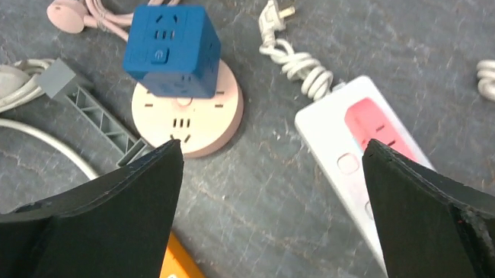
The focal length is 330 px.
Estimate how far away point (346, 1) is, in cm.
35.7
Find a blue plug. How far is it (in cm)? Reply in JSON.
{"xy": [174, 49], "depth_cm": 25.2}
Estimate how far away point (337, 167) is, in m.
0.277
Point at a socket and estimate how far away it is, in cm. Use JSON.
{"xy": [193, 120], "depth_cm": 29.7}
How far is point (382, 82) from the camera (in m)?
0.328
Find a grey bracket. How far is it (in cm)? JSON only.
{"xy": [63, 84], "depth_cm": 31.4}
